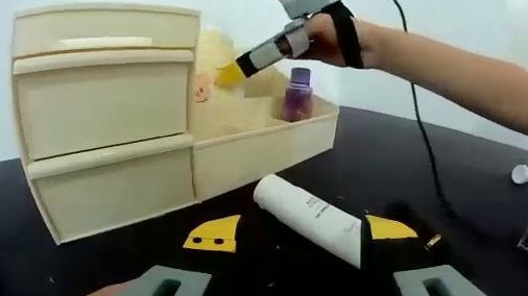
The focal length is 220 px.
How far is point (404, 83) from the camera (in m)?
0.597
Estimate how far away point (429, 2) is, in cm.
49.1
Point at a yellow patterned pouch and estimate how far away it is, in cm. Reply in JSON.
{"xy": [211, 68], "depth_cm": 27.0}
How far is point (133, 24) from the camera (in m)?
0.094
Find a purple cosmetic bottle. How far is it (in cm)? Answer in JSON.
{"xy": [300, 96], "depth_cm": 28.8}
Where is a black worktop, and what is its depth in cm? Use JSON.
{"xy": [460, 183], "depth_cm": 21.4}
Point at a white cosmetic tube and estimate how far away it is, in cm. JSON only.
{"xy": [309, 216], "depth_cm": 13.6}
